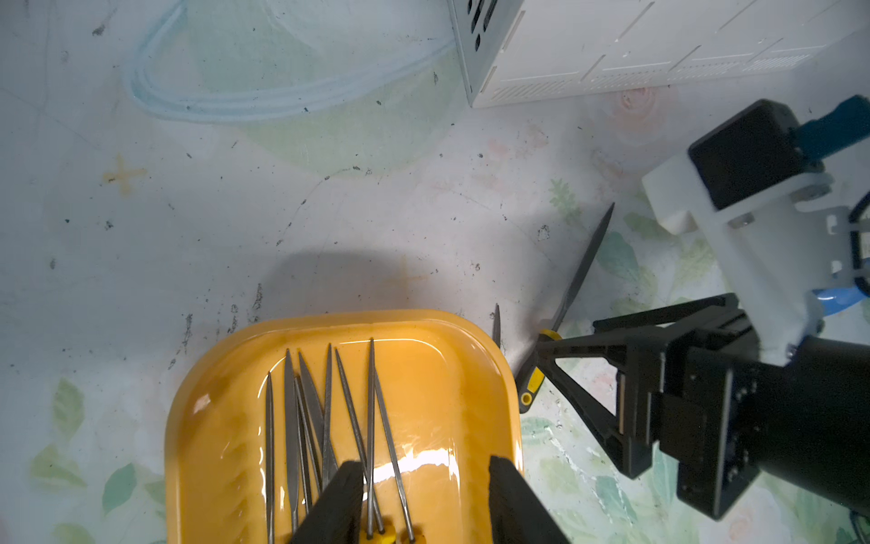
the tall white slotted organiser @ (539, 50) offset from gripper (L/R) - right 2.8 inches
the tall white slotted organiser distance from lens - 7.4 inches
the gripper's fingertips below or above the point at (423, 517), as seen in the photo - above
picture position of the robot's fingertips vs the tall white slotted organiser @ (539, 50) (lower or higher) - lower
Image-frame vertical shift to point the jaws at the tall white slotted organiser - up
